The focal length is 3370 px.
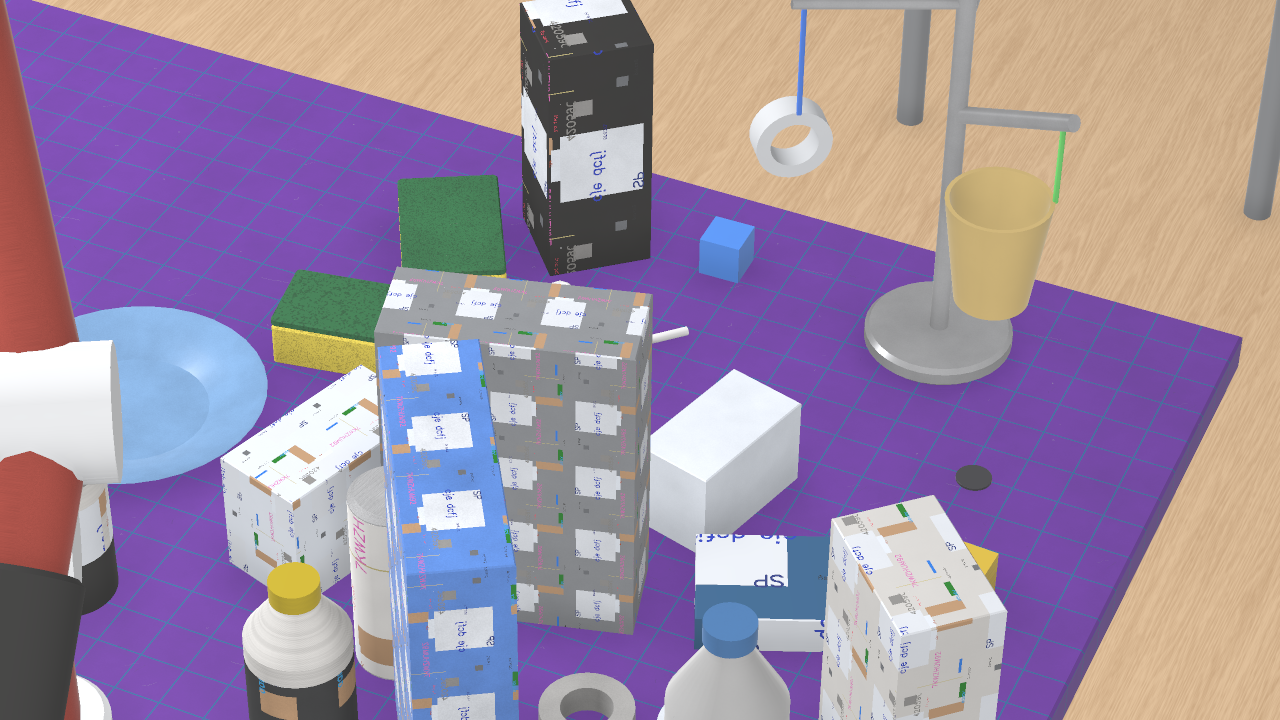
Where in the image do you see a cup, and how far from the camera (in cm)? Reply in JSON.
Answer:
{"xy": [996, 239], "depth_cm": 211.0}

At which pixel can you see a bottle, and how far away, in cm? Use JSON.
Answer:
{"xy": [299, 651], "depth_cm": 190.7}

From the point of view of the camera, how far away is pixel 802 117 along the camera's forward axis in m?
2.147

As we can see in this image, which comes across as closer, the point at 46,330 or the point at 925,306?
the point at 46,330

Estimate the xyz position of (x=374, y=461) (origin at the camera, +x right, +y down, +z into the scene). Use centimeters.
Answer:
(-16.3, 6.2, 207.2)

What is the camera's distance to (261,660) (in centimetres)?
191.2

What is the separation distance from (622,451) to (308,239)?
18.75 inches

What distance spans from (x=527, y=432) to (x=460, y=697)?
0.249 m

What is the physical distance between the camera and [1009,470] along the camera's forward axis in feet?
7.180

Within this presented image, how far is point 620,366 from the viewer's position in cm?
193.1

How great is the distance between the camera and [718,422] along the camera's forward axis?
2.123 metres

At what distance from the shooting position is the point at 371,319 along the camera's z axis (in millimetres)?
2240

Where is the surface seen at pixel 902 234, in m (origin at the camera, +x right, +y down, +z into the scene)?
(0.265, -0.127, 3.401)

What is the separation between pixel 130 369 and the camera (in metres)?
2.251

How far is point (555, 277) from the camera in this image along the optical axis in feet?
7.675

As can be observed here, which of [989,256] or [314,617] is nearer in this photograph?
[314,617]

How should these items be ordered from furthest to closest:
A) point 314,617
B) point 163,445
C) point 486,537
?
point 163,445, point 314,617, point 486,537

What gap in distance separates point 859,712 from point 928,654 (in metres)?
0.097

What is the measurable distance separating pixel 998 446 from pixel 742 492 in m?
0.191
